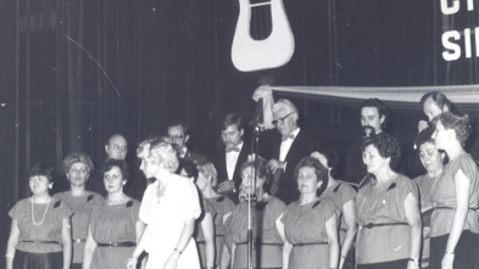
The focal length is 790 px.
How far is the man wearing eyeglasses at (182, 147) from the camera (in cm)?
577.3
